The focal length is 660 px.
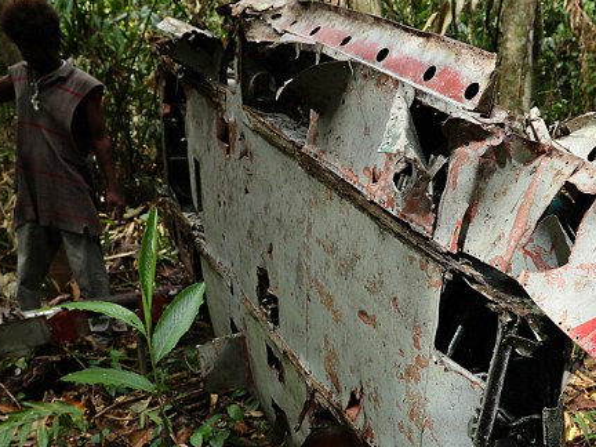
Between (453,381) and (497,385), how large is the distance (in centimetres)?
16

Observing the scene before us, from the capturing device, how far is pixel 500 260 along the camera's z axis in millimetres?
1599

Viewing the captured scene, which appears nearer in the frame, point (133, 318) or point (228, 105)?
point (133, 318)

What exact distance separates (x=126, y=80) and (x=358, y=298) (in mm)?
4785

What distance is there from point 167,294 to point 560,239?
3.47 meters

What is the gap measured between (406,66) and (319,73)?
1.19ft

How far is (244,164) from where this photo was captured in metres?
3.15

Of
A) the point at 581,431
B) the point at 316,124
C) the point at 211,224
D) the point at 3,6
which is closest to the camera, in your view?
the point at 316,124

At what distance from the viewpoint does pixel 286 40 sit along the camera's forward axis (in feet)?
9.39

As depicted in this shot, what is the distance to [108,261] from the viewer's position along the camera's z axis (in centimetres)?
545

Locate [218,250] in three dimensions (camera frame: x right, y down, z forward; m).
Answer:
(-0.42, 0.16, 3.76)

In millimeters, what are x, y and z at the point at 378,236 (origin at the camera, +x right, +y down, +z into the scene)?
(256, 44, 2054)

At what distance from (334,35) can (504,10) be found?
2.01 m

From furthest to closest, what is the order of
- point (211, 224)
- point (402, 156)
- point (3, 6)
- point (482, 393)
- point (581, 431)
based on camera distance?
point (3, 6)
point (211, 224)
point (581, 431)
point (402, 156)
point (482, 393)

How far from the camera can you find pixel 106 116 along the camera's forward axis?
6442 mm

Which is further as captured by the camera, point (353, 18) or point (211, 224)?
point (211, 224)

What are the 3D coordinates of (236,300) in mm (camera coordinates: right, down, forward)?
(-310, 412, 3533)

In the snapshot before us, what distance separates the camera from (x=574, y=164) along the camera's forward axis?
154 centimetres

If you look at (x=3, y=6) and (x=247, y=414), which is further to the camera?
(x=3, y=6)

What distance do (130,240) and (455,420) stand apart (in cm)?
448

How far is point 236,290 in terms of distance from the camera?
3485 millimetres

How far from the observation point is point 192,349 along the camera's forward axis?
4111 mm

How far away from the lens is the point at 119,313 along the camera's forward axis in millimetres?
2070
